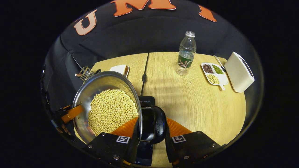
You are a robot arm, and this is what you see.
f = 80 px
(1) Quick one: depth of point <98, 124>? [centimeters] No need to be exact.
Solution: Approximately 19 cm.
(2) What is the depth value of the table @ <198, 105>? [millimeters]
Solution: It's roughly 263 mm from the lens.
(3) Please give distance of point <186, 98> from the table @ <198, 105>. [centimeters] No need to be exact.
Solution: Best guess: 6 cm.
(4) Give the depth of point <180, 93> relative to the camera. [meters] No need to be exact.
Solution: About 0.31 m.
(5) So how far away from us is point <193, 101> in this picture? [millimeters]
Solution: Close to 277 mm.
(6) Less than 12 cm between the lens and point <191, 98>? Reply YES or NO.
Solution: NO
